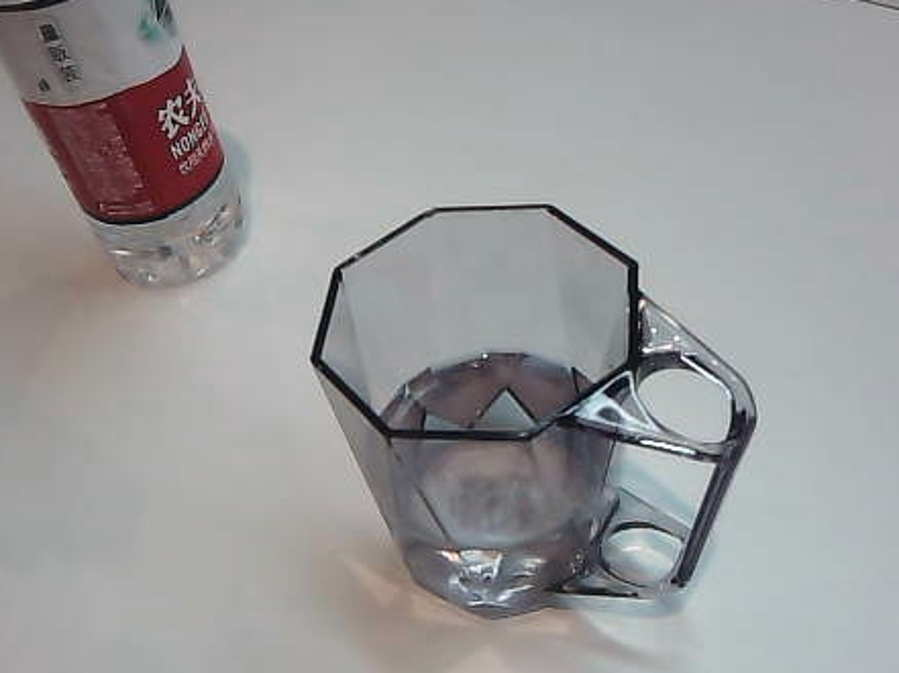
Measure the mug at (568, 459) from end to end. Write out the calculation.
Real size ≈ 12.5 cm
Endpoints: (443, 208), (637, 596)
Size in the image = √((637 − 443)² + (596 − 208)²) = 434 px
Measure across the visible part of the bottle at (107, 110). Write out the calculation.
Real size ≈ 6.0 cm
Endpoints: (47, 143), (191, 66)
Size in the image = √((191 − 47)² + (143 − 66)²) = 163 px
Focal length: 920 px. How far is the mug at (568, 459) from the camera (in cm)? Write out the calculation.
Distance from the camera = focal length × real size / size in the image = 920 × 12.5 / 434 = 26.5 cm
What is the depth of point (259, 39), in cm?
50.4
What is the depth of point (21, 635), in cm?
30.7
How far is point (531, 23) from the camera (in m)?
0.472
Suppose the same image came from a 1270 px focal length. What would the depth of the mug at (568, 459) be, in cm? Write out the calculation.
Distance from the camera = focal length × real size / size in the image = 1270 × 12.5 / 434 = 36.6 cm
